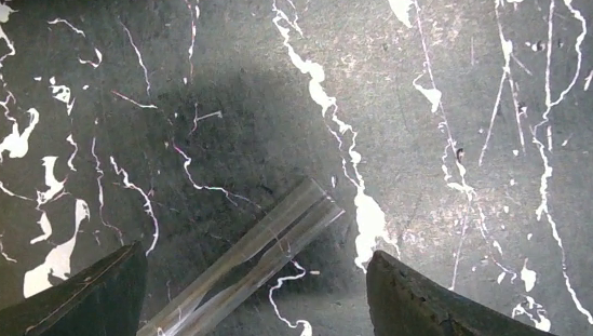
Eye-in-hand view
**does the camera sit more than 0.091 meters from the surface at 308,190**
Yes.

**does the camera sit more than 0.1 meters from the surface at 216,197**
Yes.

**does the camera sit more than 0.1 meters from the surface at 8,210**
Yes.

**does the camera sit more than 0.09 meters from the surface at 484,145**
Yes.

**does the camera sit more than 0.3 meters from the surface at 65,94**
No.

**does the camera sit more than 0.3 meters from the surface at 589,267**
No.

